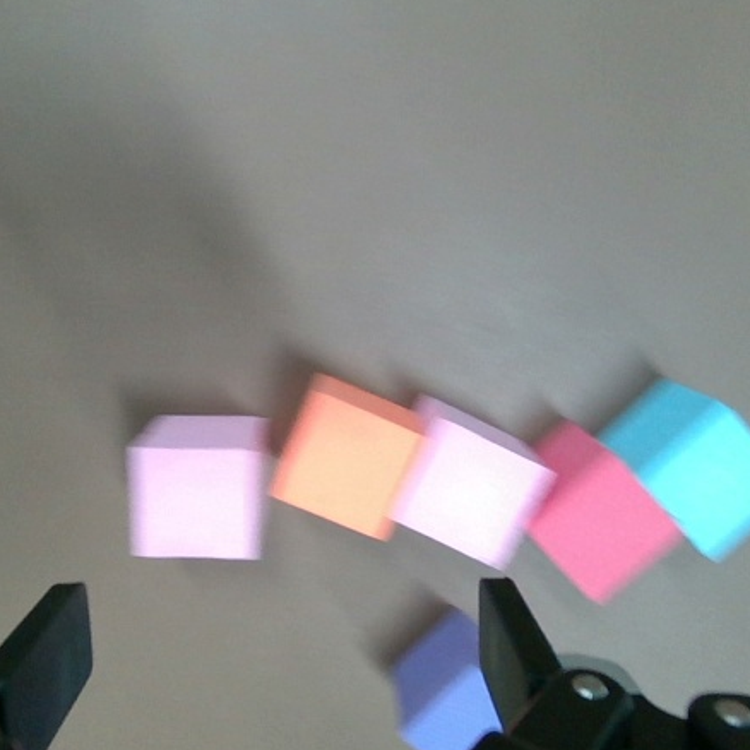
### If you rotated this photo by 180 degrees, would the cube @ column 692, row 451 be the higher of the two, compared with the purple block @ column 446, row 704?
No.

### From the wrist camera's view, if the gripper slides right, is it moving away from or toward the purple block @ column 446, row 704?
Toward.

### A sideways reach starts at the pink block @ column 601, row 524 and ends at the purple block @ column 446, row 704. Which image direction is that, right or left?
Left.

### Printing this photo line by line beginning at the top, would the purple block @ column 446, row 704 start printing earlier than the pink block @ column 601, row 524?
No.

